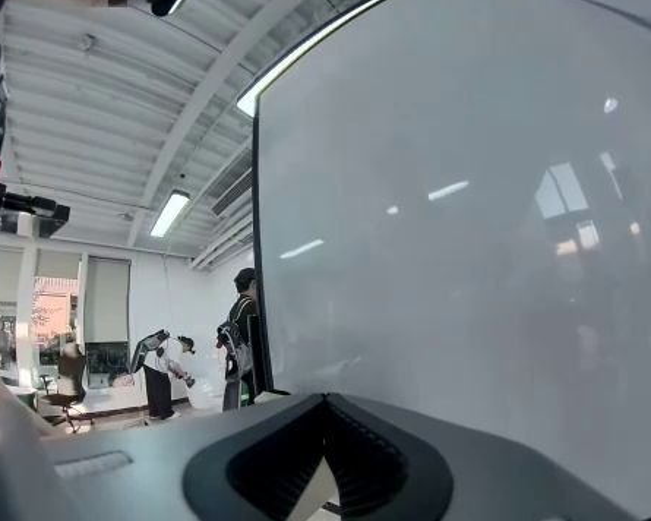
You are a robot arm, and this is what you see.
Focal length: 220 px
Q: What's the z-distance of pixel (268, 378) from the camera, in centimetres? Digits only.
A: 32.6
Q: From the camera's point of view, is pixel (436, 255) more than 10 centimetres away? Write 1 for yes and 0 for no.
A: 1
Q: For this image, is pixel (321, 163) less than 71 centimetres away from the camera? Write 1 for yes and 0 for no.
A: 1
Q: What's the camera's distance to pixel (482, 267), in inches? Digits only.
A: 7.4
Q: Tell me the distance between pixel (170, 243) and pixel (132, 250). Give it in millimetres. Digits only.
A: 756
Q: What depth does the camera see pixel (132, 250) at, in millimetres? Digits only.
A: 3199
